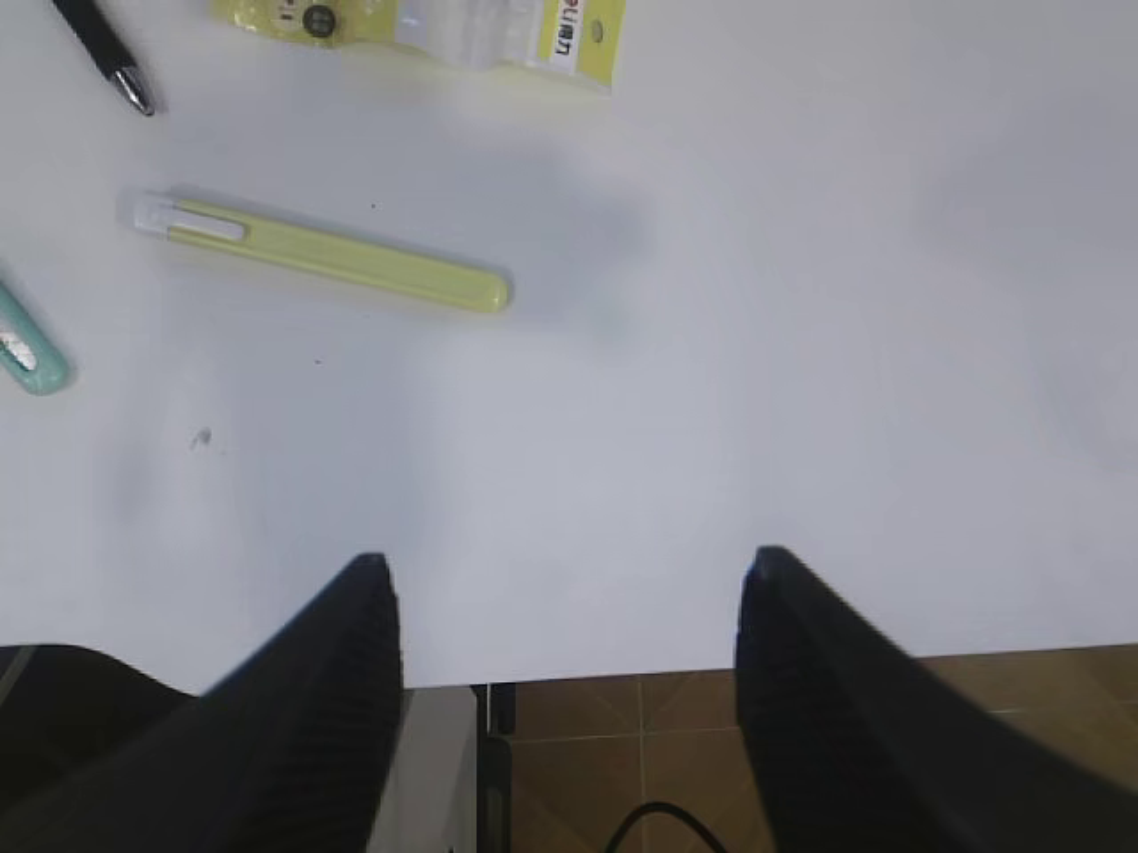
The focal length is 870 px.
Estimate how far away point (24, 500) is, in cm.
31.3
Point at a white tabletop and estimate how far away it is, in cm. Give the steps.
Position in the image: (854, 320)
Edge pixels: (569, 86), (569, 676)
Span in pixels = 676 − 86 = 590 px
True span ≈ 21.7 cm
Distance = focal length × true span / span in pixels = 870 × 21.7 / 590 = 32.0 cm
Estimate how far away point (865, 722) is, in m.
0.077
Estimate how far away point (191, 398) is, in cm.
31.4
